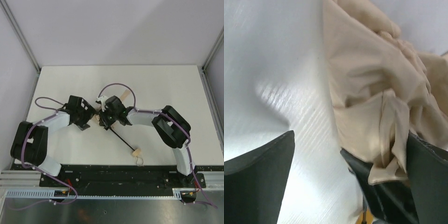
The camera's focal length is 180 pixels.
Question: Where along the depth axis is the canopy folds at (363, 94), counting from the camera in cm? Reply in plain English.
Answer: It's roughly 13.9 centimeters from the lens.

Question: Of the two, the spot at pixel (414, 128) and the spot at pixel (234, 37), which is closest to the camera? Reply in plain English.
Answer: The spot at pixel (234, 37).

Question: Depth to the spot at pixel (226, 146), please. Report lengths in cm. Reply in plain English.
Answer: Its depth is about 13.8 centimeters.

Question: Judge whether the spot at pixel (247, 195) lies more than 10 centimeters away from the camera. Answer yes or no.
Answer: No.

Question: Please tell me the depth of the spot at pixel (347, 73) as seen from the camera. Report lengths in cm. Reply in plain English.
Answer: That's 13.0 centimeters.

